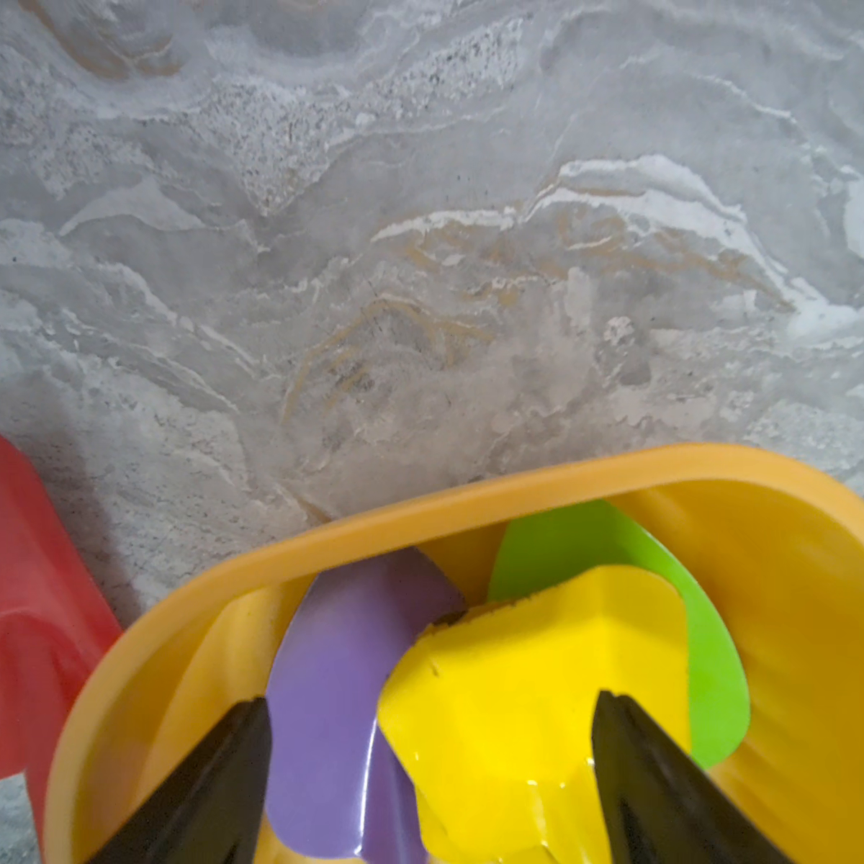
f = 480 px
The purple shovel sits on which side of the fingers, left or right?
=> left
How far to the left or right of where the gripper is pointing is the yellow scoop?
=> right: 13 mm
Tell me whether the hand should shift up or down, as the wrist camera sees it, to point at the purple shovel.
=> down
Tell me the along-axis distance from the gripper's tips to the purple shovel.
=> 13 mm
